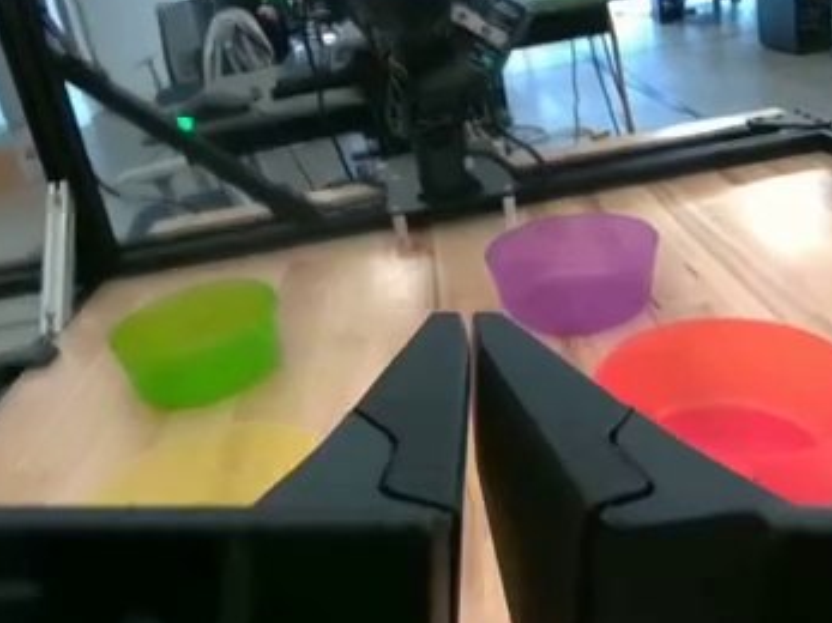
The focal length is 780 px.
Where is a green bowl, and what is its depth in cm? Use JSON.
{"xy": [193, 374], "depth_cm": 50.5}
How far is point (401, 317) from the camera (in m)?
0.582
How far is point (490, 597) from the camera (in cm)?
31.7
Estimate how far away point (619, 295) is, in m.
0.503
